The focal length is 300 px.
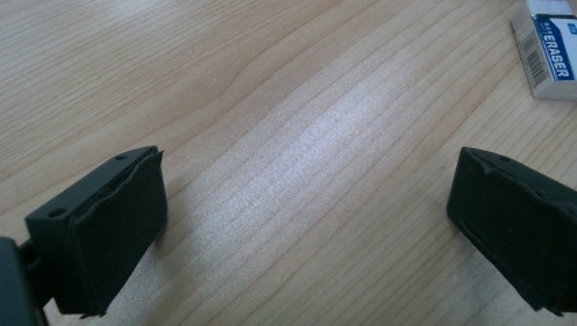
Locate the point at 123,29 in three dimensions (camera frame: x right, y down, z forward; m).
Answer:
(-0.071, -0.058, 0.126)

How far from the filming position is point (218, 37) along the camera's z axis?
0.125 m

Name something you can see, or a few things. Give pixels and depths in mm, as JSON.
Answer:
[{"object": "eraser", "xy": [549, 46], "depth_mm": 112}]

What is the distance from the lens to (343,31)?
12.7 cm

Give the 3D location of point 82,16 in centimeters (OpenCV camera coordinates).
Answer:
(-9.1, -6.5, 12.9)

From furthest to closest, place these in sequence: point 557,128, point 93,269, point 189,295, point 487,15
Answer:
point 487,15, point 557,128, point 189,295, point 93,269

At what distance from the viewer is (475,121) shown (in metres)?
0.111

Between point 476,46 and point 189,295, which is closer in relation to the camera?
point 189,295

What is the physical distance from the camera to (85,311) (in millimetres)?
60

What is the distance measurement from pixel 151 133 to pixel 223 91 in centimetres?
3.1

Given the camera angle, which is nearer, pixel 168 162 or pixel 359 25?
pixel 168 162

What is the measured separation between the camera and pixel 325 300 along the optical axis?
8.7 centimetres

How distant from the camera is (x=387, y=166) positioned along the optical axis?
0.104 m

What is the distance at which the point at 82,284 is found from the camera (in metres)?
0.057

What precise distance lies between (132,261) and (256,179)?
0.044 metres

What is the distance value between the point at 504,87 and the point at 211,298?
0.437 feet

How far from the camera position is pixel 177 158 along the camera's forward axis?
0.104 m

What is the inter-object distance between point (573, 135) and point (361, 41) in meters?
0.087
